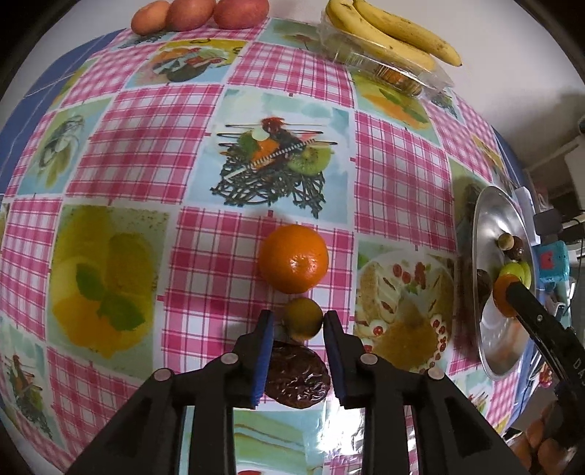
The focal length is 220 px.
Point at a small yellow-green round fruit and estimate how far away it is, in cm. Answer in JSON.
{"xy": [304, 317], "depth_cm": 11.8}
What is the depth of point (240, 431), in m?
0.12
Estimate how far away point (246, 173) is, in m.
0.15
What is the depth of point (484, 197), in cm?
17.9
